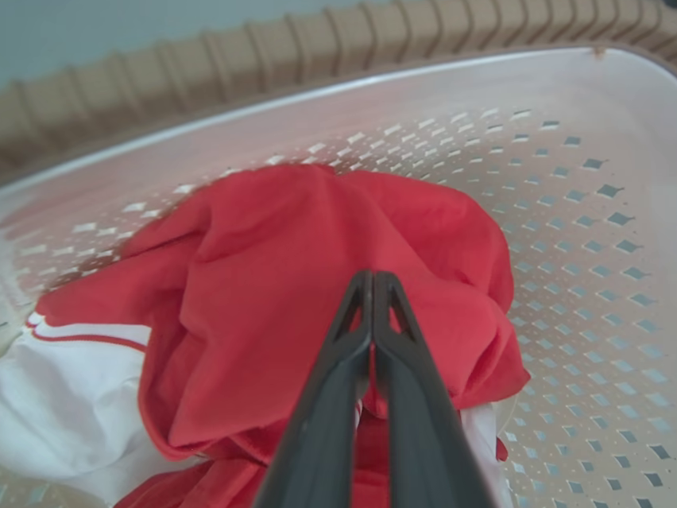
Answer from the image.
<question>How far is point (347, 29) from me, looking through this camera?</question>
<answer>7.3 centimetres</answer>
<question>How far is point (550, 250) located from point (267, 41)?</question>
<answer>17.4 centimetres</answer>
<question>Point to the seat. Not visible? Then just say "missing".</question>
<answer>missing</answer>
<question>Estimate the camera's range to the basket located at (618, 205). Not visible? Then just say "missing".</question>
<answer>15.0 centimetres</answer>
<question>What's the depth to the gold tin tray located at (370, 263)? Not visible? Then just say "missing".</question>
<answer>missing</answer>
